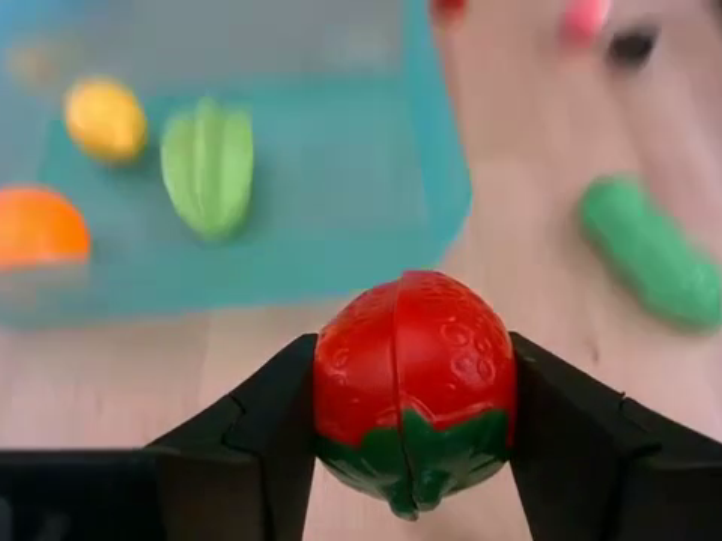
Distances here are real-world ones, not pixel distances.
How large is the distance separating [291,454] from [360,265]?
0.173m

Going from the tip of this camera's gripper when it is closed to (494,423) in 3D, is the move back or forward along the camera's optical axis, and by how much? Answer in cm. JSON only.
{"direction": "back", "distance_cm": 2.5}

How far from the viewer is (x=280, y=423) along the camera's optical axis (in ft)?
0.223

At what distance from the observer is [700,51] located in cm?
32.5

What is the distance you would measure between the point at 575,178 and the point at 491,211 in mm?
54

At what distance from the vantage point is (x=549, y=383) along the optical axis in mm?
79

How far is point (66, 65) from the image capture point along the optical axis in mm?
322

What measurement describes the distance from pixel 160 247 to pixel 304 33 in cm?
18.7

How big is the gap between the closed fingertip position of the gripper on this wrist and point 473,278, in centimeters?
14.7

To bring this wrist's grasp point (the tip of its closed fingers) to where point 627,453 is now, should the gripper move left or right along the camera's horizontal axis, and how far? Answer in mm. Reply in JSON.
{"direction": "right", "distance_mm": 24}

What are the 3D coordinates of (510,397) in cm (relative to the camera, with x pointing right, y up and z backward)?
(2.6, -2.2, -8.6)

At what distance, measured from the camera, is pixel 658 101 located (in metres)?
0.303

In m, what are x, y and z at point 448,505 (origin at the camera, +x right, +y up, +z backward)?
(0.035, -0.093, -0.191)

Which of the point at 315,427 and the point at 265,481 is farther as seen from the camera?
the point at 315,427

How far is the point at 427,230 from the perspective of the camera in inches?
10.14

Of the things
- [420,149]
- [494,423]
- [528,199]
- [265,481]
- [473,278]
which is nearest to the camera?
[265,481]

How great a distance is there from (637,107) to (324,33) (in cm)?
21.0

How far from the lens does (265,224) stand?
0.878 ft

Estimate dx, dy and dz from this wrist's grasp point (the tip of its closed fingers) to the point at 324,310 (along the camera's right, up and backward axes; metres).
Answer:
(-0.027, 0.000, -0.134)

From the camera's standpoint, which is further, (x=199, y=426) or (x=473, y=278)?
(x=473, y=278)

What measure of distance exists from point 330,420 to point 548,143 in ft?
0.845

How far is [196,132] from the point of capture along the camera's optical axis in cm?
24.9

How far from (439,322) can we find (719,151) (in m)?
0.286

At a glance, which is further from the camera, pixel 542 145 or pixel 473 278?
pixel 542 145

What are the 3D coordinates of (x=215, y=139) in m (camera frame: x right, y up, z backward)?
(-0.074, 0.067, -0.246)

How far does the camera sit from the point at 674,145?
28.5 centimetres

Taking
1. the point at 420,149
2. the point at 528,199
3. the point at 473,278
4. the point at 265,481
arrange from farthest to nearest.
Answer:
the point at 420,149 > the point at 528,199 > the point at 473,278 > the point at 265,481
